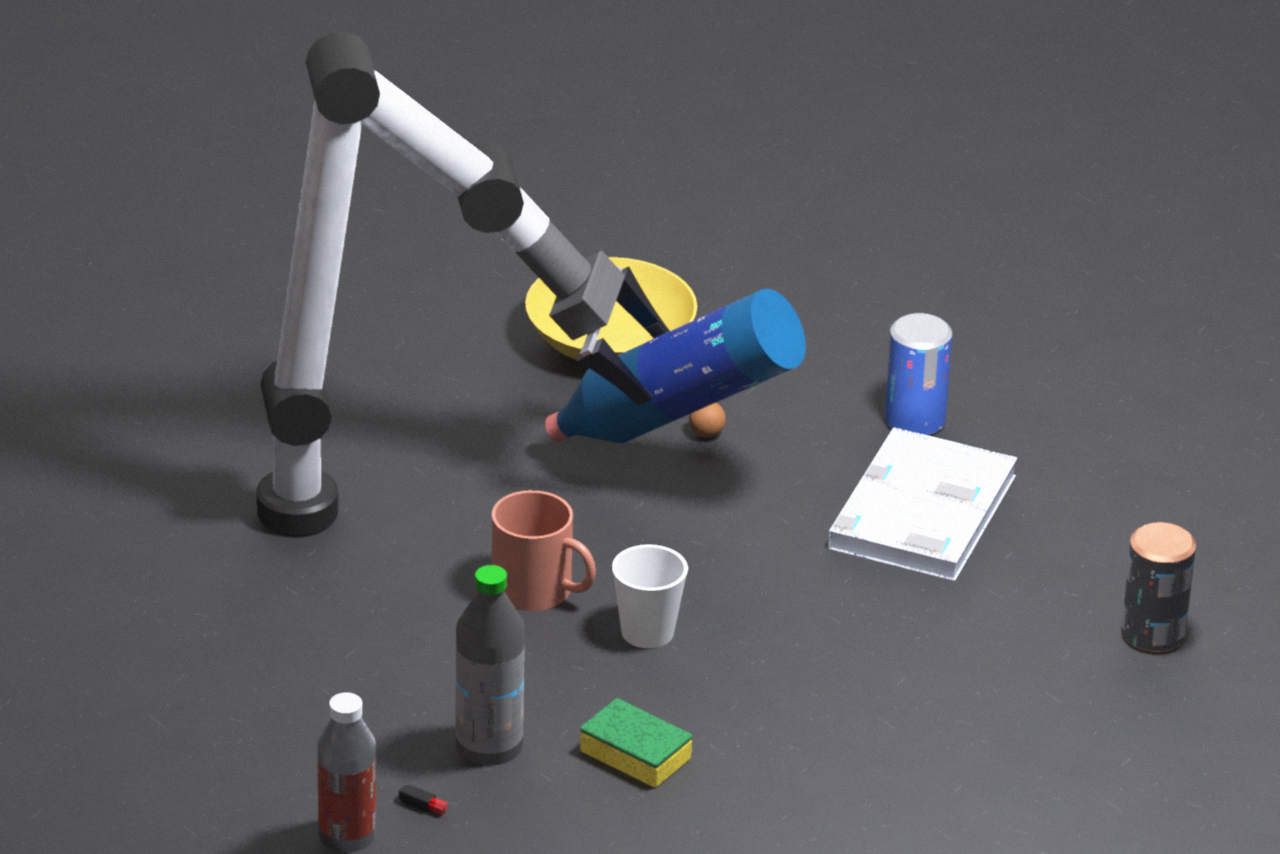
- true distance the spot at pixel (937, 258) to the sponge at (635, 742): 0.99 meters
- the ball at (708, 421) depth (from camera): 5.22 meters
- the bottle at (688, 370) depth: 5.03 meters
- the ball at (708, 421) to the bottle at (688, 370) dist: 0.20 meters
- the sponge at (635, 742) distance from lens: 4.77 meters
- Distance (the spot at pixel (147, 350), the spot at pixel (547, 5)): 0.89 meters
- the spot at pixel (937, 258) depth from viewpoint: 5.55 meters
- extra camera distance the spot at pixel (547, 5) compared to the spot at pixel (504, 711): 1.25 meters
